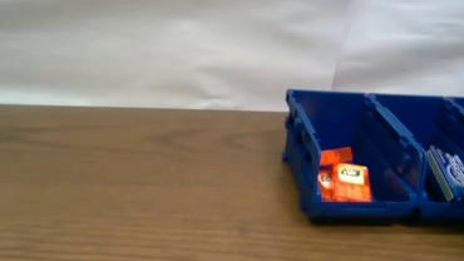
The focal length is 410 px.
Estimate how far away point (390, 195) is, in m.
0.404
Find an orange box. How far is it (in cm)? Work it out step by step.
Pixel: (351, 175)
Edge pixels: (334, 182), (369, 182)
Span in the image = 369 − 334 = 35 px
Physical span ≈ 3.5 cm
Distance from the camera = focal length × physical span / span in the image = 410 × 3.5 / 35 = 41.0 cm
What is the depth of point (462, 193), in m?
0.400
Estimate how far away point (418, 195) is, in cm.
37.4
